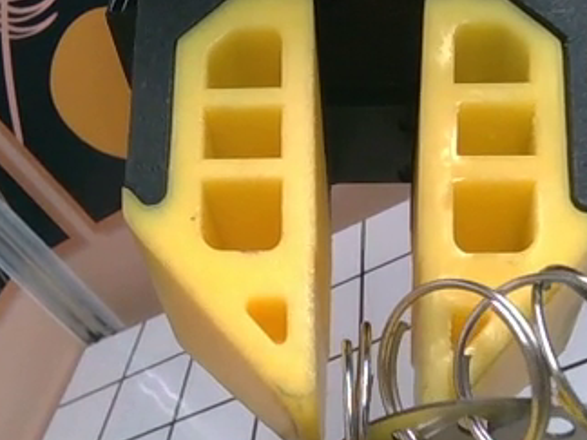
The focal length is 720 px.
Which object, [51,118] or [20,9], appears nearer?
[20,9]

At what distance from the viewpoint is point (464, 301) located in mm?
91

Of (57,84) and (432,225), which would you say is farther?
(57,84)

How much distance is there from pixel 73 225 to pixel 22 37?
0.780ft

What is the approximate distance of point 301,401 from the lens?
0.088 metres

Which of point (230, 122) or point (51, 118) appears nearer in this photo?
point (230, 122)

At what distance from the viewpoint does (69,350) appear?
36.87 inches

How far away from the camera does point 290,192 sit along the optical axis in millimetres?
98

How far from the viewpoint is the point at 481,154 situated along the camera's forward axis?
10.6 centimetres

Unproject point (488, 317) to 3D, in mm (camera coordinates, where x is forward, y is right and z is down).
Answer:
(91, 25, 13)

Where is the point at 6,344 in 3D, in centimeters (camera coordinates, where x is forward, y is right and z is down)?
(86.1, -33.5, 14.7)

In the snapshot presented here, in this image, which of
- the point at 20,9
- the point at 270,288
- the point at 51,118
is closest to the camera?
the point at 270,288

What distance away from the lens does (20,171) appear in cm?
86.8

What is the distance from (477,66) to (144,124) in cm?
5.1

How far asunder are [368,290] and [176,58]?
560 millimetres

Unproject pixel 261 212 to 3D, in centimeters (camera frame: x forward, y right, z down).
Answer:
(10.2, -0.4, -0.1)

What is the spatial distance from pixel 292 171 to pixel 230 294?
1.9 centimetres

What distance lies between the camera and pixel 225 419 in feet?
2.063

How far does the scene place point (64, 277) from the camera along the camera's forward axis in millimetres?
938

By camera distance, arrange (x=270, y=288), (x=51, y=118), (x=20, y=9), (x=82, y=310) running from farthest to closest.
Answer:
(x=82, y=310), (x=51, y=118), (x=20, y=9), (x=270, y=288)

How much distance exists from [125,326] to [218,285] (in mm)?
926

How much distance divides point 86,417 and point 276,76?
2.396 feet

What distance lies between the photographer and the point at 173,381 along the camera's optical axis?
72.7 centimetres
